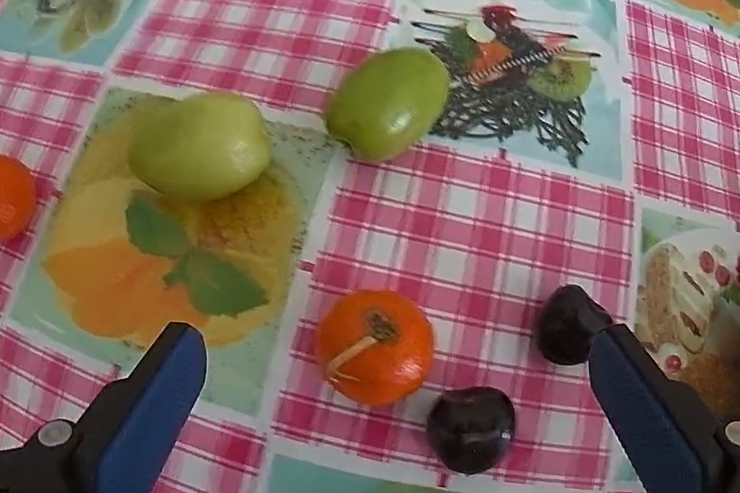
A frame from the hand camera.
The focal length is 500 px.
<question>Looking at the tangerine at (x=376, y=338), how wide is it?
[a] 1.4 inches
[b] 2.8 inches</question>
<answer>a</answer>
<question>Camera distance of the green fruit at (x=203, y=147)?
[a] 43.6 inches
[b] 23.0 inches
[c] 6.4 inches
[d] 12.1 inches</question>
<answer>c</answer>
